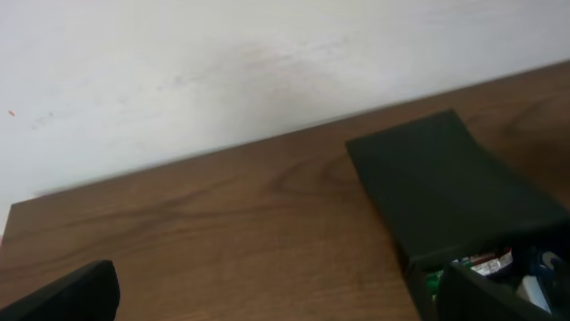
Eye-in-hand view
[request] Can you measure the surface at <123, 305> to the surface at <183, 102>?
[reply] 0.340 m.
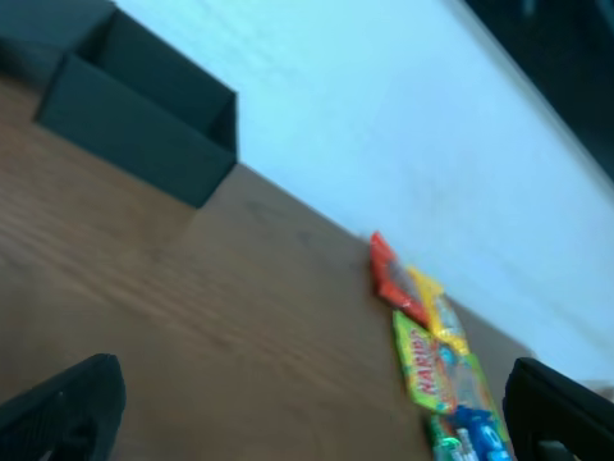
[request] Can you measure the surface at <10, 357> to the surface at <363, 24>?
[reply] 0.574 m.
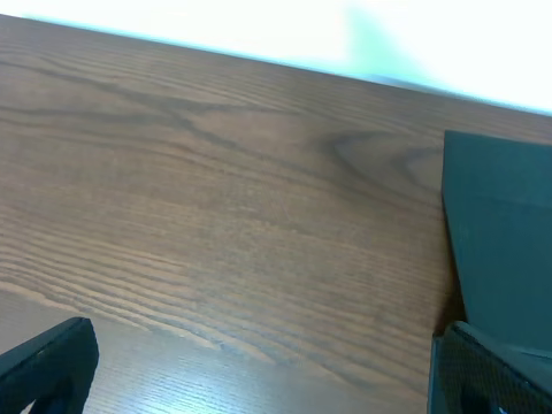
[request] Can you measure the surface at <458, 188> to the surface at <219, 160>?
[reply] 0.280 m.
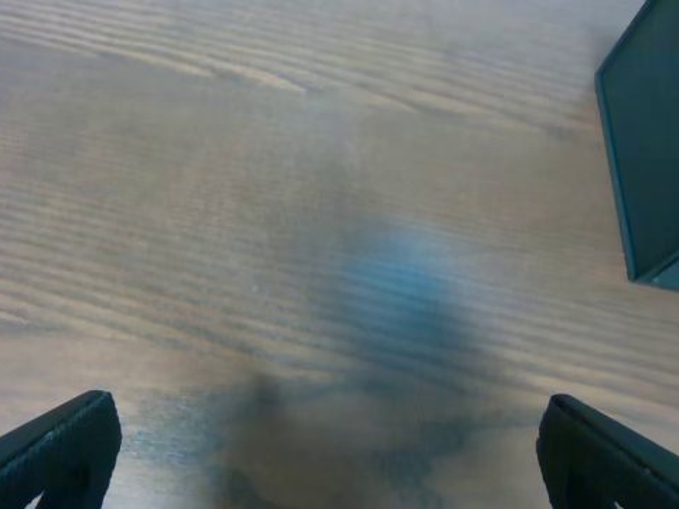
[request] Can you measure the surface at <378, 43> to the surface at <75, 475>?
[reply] 0.328 m.
